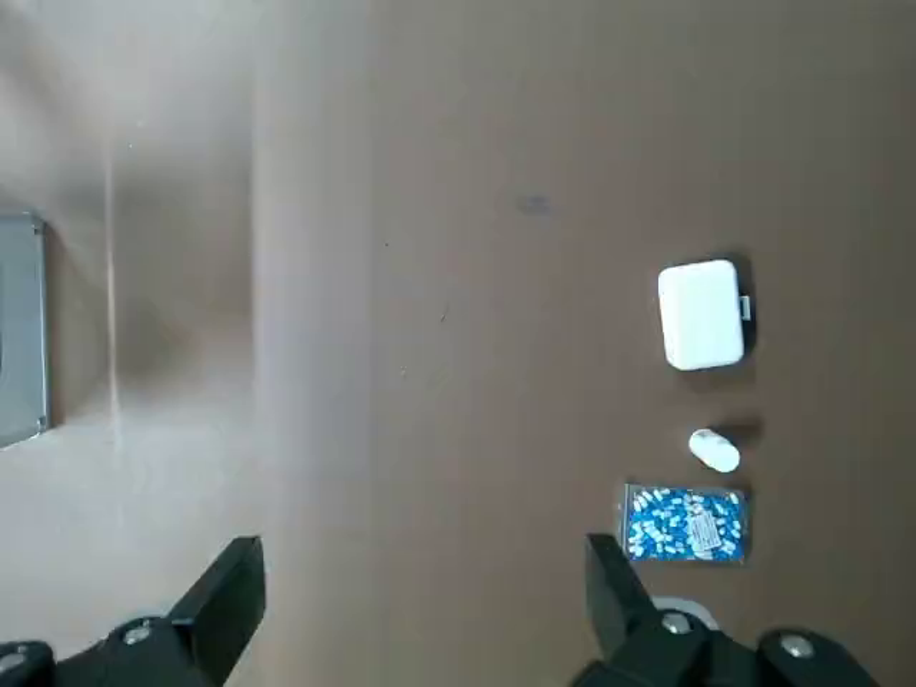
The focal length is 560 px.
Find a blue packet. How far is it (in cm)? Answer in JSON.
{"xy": [669, 523], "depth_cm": 61.6}
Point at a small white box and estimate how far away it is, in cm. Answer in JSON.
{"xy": [697, 294], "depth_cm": 56.5}
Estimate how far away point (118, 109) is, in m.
0.597
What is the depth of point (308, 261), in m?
0.606
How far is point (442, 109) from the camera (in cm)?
58.5
